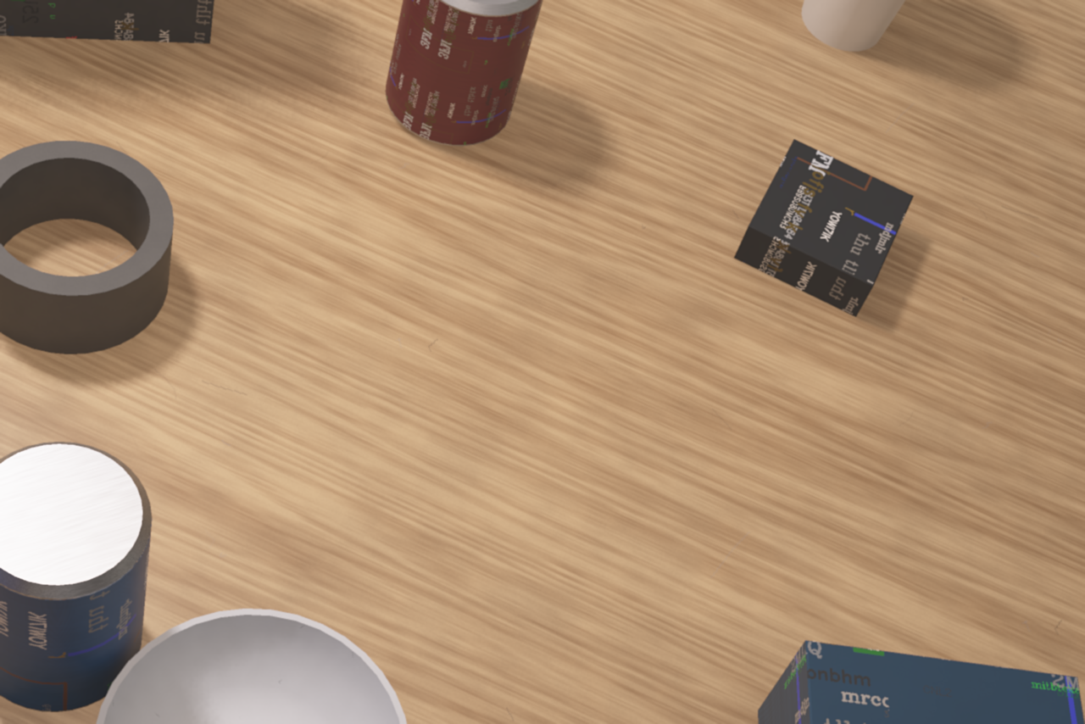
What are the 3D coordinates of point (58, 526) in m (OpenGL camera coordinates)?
(-0.194, -0.066, -0.756)

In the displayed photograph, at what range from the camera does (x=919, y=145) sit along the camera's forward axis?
45.48 inches

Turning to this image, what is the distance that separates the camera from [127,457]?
0.909 m

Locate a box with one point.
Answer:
(824, 227)

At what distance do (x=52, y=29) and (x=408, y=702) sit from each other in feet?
1.457

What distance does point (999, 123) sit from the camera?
3.880 feet

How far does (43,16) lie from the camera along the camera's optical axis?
1043mm

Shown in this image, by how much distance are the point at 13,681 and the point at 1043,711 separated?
1.485 ft

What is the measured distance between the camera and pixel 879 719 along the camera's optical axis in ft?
2.707

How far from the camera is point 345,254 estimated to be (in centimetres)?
101.0

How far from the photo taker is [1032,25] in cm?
124.7

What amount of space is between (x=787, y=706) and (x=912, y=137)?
0.439 meters

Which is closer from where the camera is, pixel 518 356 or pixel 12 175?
pixel 12 175

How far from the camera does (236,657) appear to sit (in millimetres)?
841

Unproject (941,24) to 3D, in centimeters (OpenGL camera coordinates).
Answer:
(26.0, 22.0, -122.8)

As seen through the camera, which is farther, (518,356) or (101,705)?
(518,356)

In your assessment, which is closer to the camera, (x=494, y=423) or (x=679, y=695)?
(x=679, y=695)

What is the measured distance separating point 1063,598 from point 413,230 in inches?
15.59
